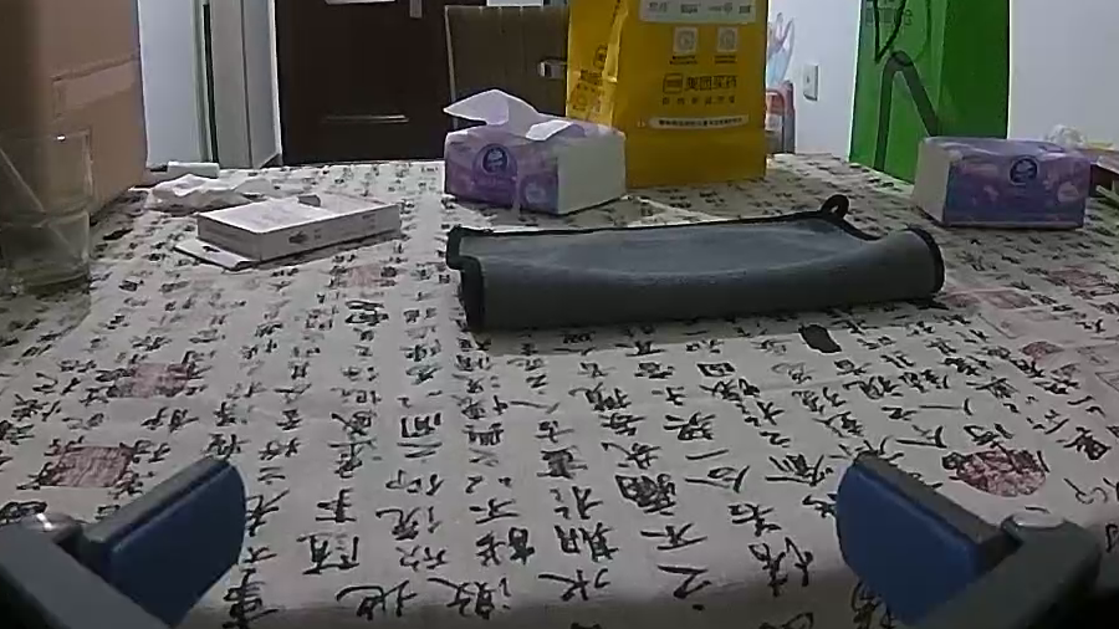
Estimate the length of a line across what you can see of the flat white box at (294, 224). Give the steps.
True span ≈ 15.0 cm
Opposite edges: (207, 242), (396, 204)
Span in pixels = √((396 − 207)² + (242 − 204)²) = 193 px
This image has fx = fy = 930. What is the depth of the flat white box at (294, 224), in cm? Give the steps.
Distance = focal length × true span / span in pixels = 930 × 15.0 / 193 = 72.3 cm
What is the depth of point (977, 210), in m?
0.706
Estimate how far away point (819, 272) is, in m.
0.530
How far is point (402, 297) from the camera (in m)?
0.571
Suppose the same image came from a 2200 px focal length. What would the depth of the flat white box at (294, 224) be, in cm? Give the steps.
Distance = focal length × true span / span in pixels = 2200 × 15.0 / 193 = 171.0 cm
